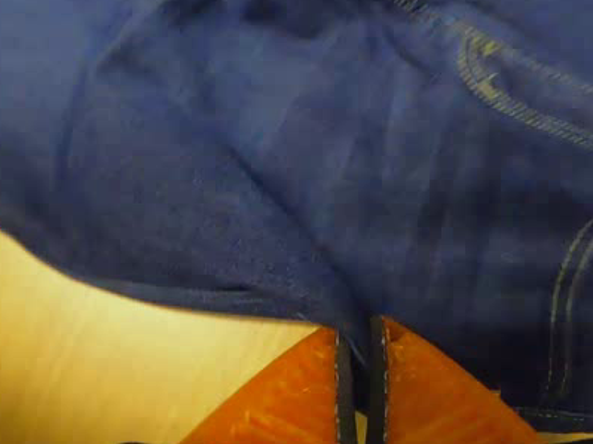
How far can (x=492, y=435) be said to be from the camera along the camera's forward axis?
8.7cm

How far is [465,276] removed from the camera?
15.8 centimetres

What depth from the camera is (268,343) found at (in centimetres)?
16.3

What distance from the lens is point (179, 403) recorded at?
15.8 cm

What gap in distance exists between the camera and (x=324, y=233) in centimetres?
16.4

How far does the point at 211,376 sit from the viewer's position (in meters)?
0.160

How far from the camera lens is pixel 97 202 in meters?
0.166

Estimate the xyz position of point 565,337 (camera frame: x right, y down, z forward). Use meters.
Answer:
(0.095, 0.053, 0.152)

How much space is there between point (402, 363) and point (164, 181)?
0.105m

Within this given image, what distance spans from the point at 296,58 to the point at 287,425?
0.151m

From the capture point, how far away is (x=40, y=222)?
0.165m

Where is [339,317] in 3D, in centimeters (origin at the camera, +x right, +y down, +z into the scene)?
(1.3, 3.5, 15.1)

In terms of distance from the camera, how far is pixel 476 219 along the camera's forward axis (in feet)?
0.543

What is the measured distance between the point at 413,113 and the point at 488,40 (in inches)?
2.16

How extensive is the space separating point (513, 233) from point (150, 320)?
13.6cm

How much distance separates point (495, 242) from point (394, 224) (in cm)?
3.8

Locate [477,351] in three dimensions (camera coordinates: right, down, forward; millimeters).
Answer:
(60, 53, 152)

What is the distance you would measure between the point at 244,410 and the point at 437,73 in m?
0.159
